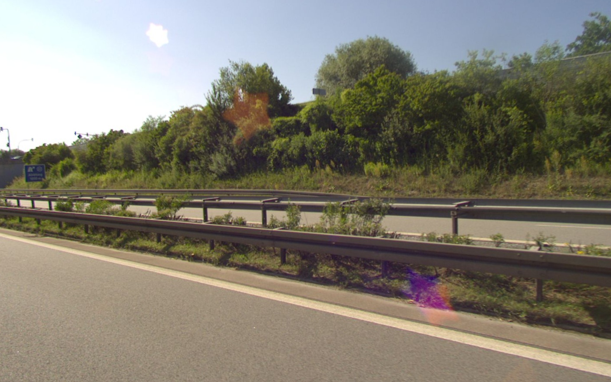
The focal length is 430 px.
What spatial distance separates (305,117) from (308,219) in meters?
24.1

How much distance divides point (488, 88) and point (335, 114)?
9.53 meters

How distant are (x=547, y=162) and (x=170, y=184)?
95.5 feet

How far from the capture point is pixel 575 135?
67.5 ft

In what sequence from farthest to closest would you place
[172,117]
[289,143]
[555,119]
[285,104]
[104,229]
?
[172,117] → [285,104] → [289,143] → [555,119] → [104,229]

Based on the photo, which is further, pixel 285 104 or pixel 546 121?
pixel 285 104

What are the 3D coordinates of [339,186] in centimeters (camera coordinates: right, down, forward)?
(208, -28, 2680)

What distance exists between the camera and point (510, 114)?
22405 mm

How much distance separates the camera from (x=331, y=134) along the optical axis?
28844 millimetres

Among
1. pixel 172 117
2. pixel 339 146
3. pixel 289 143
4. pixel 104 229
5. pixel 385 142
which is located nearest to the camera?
pixel 104 229

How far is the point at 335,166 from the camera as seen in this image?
28.3 m

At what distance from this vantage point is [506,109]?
23.1 meters

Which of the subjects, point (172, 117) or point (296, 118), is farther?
point (172, 117)

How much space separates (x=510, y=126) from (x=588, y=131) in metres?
3.77

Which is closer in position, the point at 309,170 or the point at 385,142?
the point at 385,142

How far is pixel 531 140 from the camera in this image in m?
22.8

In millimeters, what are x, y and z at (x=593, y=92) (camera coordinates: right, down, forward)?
(13257, -4418, 20673)

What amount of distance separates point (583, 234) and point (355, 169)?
1915cm

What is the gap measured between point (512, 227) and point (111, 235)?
10291 mm

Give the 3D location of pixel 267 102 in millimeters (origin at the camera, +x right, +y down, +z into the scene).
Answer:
(-3245, -7248, 36202)

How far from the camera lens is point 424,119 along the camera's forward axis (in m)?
27.9

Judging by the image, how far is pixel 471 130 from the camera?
2317 centimetres

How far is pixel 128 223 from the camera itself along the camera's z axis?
10.2 metres
